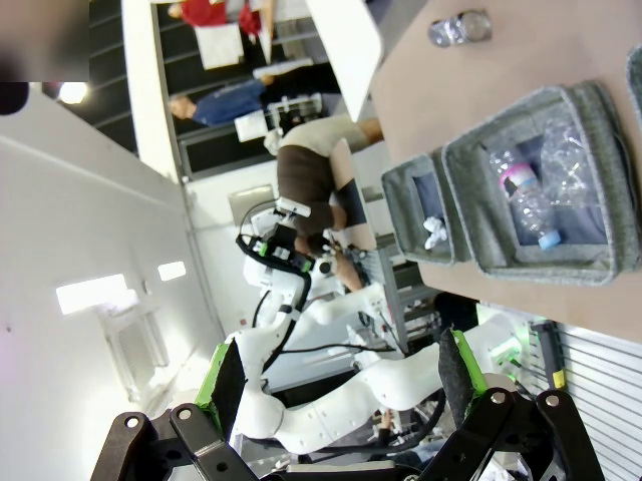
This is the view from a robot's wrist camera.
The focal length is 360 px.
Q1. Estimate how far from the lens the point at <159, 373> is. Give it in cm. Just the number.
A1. 313.3

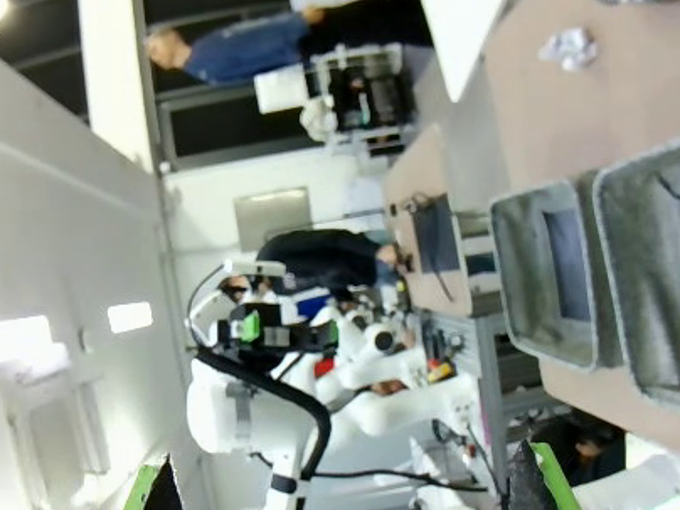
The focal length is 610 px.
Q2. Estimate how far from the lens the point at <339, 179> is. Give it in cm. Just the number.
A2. 623.9

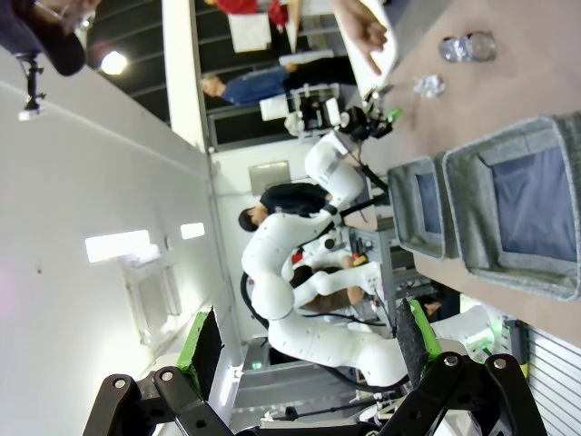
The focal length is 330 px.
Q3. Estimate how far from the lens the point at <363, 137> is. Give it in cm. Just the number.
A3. 87.3

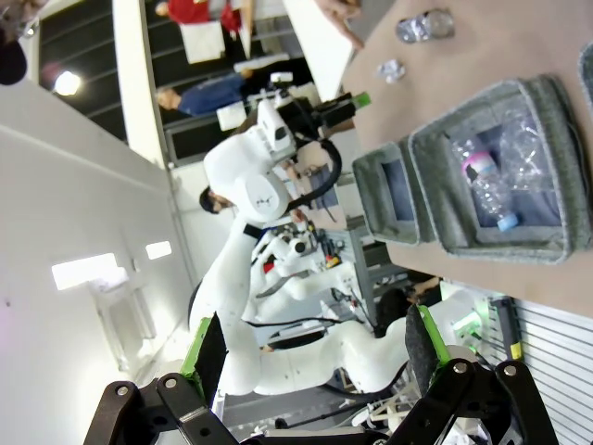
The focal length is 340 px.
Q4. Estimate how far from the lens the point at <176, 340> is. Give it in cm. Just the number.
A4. 386.9

